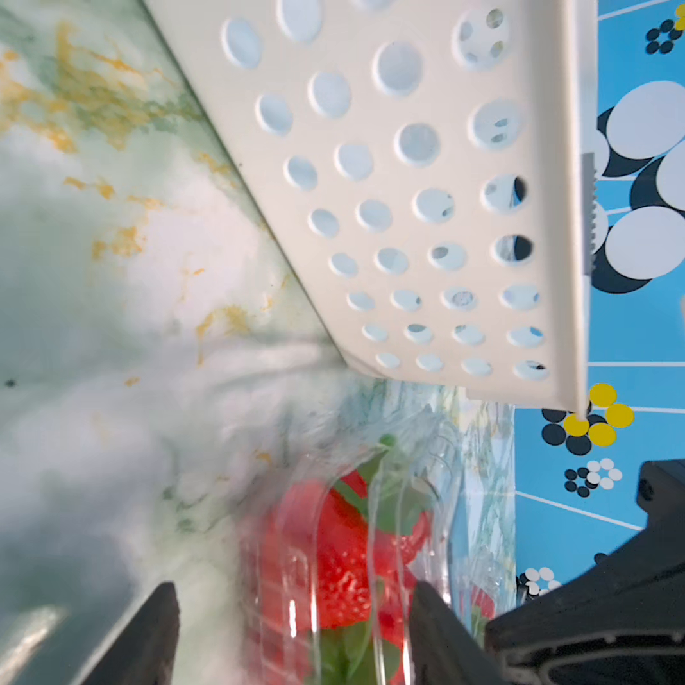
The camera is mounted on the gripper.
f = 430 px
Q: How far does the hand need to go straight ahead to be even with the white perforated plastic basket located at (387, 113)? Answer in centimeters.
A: 4.3
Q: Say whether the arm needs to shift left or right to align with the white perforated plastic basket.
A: right
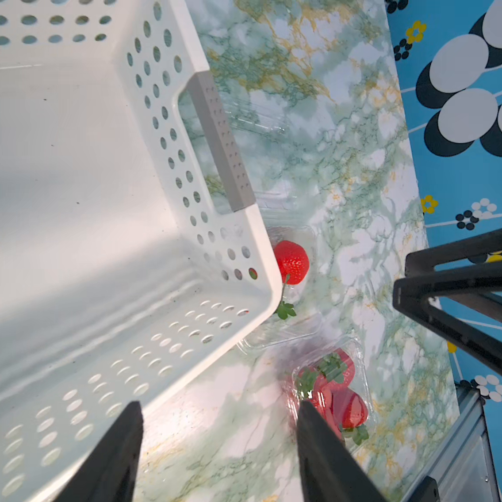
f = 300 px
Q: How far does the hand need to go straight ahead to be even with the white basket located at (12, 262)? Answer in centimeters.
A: 10.0
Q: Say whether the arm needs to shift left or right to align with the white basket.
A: left
